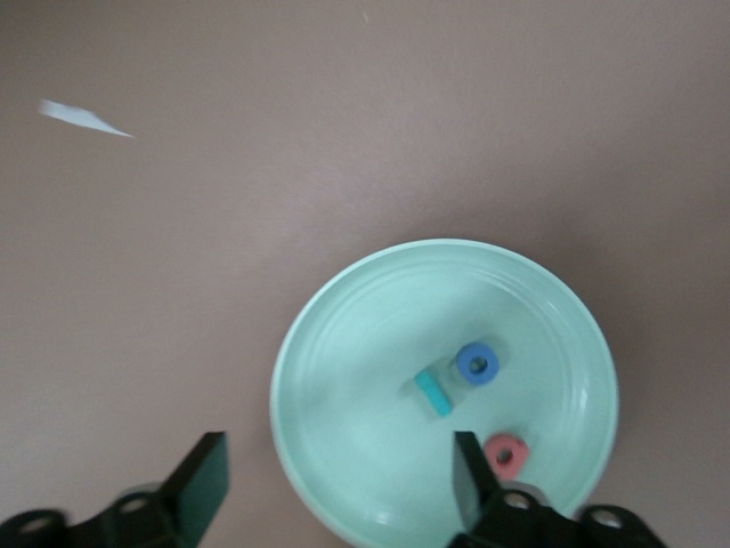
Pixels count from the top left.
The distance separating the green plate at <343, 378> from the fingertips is 4 inches.
